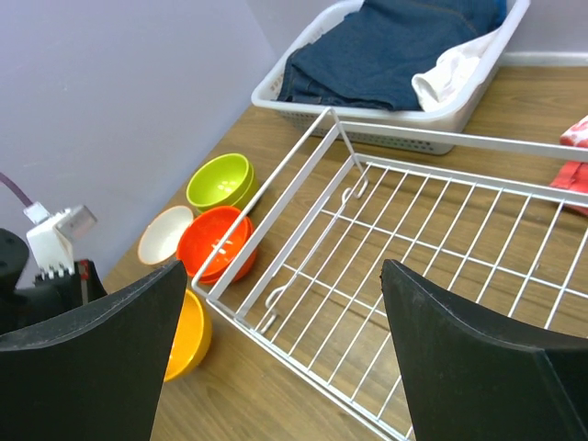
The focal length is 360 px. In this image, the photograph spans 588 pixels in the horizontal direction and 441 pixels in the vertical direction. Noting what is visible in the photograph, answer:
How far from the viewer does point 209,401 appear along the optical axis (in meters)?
0.429

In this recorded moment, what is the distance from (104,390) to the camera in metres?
0.088

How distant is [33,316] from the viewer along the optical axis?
33.1 cm

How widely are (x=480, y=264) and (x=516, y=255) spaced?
34mm

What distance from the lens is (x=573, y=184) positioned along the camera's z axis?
34.7 cm

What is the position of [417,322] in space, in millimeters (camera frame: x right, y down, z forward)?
(36, 29, 106)

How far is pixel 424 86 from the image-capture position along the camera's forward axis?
40.0cm

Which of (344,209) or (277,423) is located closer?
(277,423)

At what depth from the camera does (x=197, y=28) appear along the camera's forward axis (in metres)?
0.723

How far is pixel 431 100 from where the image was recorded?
1.316 feet

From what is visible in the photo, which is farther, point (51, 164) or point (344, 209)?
point (51, 164)

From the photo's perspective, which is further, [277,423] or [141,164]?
[141,164]

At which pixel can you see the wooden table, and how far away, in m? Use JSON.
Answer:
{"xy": [276, 404], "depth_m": 0.389}

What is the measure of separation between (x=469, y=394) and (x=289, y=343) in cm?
36.7

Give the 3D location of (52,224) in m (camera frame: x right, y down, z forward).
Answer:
(-0.246, 0.002, 0.360)

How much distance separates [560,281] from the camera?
0.333 m

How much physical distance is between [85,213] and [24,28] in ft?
1.211

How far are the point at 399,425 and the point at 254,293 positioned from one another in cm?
20.0
